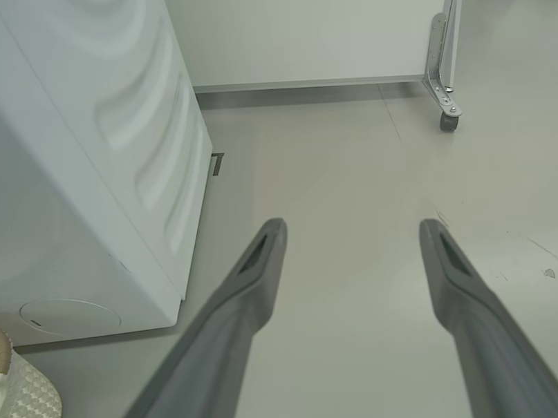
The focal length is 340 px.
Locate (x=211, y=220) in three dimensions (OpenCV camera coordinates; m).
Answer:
(-0.136, 0.022, 0.719)

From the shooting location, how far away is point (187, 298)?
0.593 meters

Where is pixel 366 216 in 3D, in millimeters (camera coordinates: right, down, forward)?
(174, 13, 675)

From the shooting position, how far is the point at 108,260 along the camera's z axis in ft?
1.305

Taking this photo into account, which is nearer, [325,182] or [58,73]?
[58,73]

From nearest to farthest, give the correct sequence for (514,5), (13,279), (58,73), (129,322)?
(58,73) → (13,279) → (129,322) → (514,5)

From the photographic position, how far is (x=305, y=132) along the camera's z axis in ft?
3.009

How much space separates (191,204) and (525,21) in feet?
5.778

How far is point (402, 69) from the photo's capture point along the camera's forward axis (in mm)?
899

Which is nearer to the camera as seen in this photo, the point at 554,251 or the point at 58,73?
the point at 58,73

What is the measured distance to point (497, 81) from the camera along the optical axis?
1029 millimetres

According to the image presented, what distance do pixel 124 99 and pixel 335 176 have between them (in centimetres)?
44.9

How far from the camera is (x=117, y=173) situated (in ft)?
1.385

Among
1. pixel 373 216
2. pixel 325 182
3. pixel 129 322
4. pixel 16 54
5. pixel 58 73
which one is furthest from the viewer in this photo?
pixel 325 182

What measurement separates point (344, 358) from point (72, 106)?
1.460ft

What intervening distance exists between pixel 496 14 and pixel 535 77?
0.731 metres

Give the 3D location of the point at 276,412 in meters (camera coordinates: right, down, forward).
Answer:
(-0.006, 0.270, 0.443)

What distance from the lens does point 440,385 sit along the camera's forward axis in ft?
1.398

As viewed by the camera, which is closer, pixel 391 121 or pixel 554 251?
pixel 554 251

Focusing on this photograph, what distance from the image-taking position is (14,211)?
339mm

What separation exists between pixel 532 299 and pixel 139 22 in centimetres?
75.4

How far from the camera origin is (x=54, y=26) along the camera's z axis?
1.122ft

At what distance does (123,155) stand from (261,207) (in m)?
0.330
